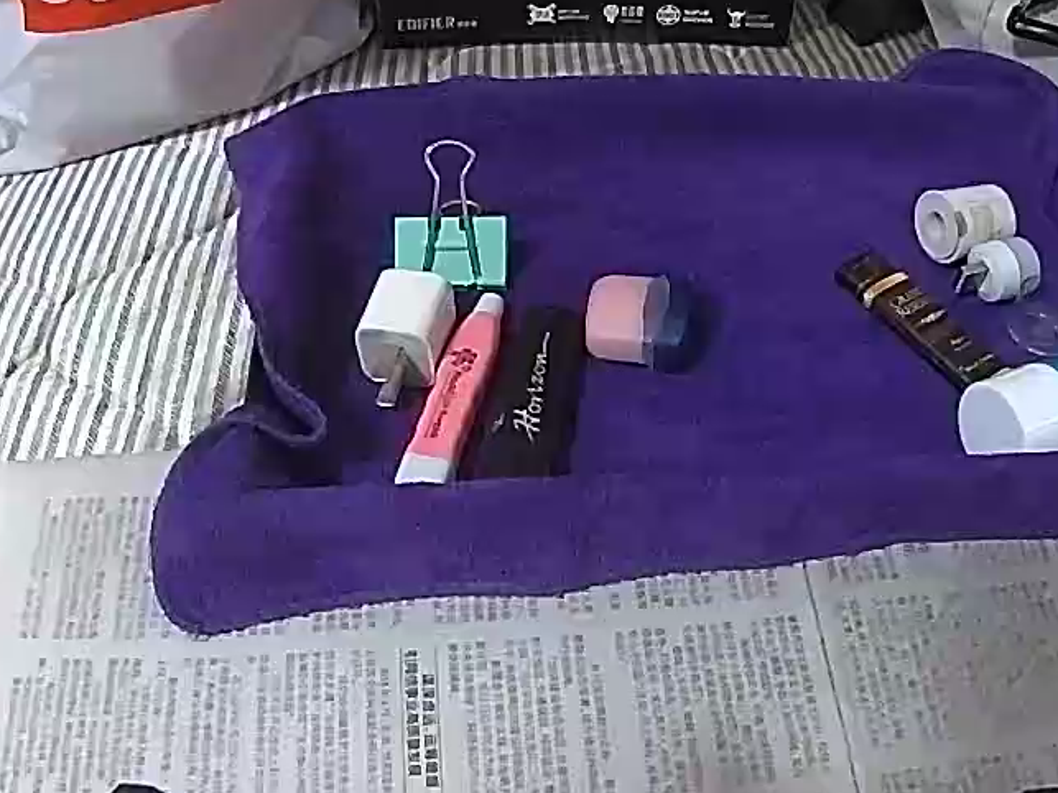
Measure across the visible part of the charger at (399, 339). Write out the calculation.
Physical size ≈ 4.5 cm
Edges: (376, 397), (427, 272)
Size in pixels = sqrt((427 - 376)^2 + (397 - 272)^2) = 135 px
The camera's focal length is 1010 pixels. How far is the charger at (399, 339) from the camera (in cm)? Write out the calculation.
Depth = focal length * physical size / size in pixels = 1010 * 4.5 / 135 = 33.7 cm
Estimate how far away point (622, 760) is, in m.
0.271
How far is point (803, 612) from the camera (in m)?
0.298
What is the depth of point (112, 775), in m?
0.259
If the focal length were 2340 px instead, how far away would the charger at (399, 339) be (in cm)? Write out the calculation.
Depth = focal length * physical size / size in pixels = 2340 * 4.5 / 135 = 78.0 cm
